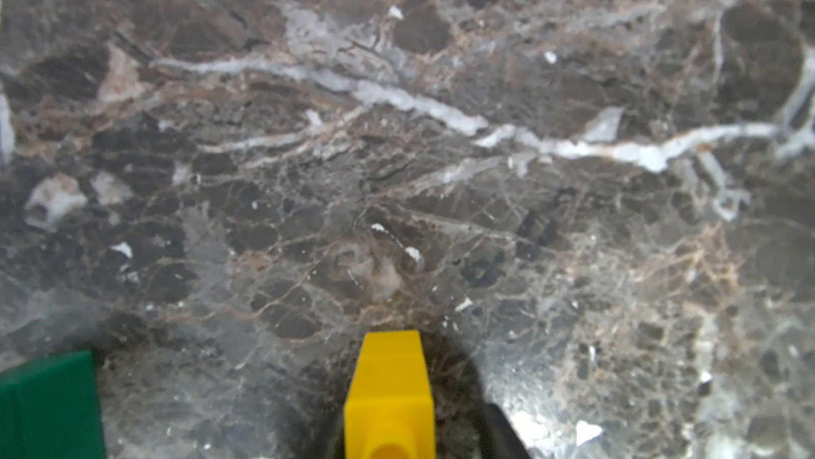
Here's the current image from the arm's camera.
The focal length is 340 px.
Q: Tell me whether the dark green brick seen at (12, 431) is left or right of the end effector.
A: left
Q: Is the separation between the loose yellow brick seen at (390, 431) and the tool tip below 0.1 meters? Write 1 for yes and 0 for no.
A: 1
